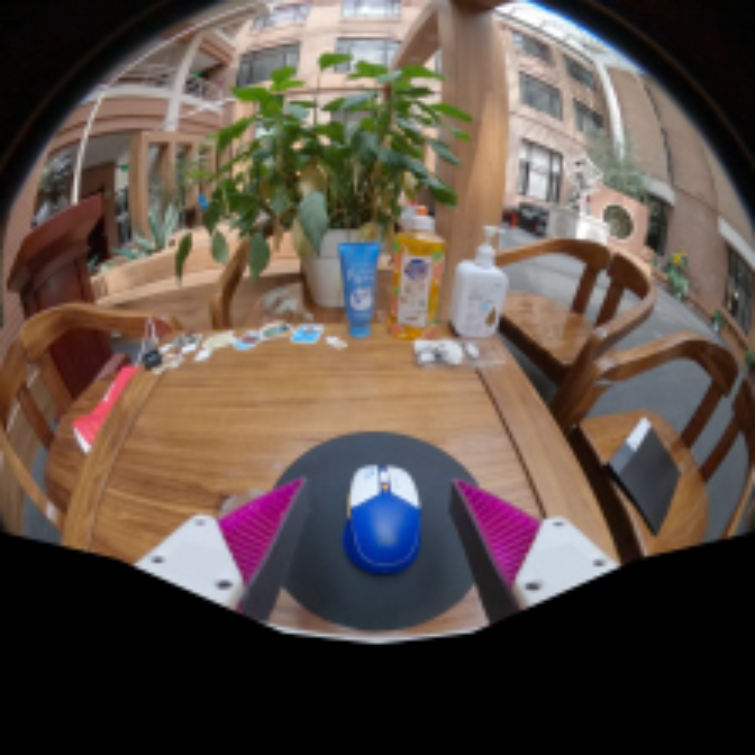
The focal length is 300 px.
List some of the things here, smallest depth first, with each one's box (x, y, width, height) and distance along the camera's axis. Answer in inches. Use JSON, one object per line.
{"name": "blue and white computer mouse", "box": [344, 465, 77, 108], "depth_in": 7.8}
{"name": "round black mouse pad", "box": [276, 431, 199, 199], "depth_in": 7.8}
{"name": "yellow liquid bottle", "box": [388, 216, 57, 124], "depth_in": 16.1}
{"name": "blue squeeze tube", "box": [337, 243, 44, 94], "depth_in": 16.6}
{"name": "white pump bottle", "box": [452, 226, 57, 111], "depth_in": 17.4}
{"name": "small sticker", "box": [233, 330, 27, 21], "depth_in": 19.2}
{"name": "small sticker", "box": [290, 324, 34, 20], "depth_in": 19.6}
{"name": "small sticker", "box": [260, 320, 33, 20], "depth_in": 19.9}
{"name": "wooden chair", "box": [495, 239, 162, 169], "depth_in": 33.3}
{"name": "clear plastic packet", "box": [253, 283, 60, 44], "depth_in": 39.5}
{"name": "wooden chair", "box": [209, 239, 182, 91], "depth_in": 52.1}

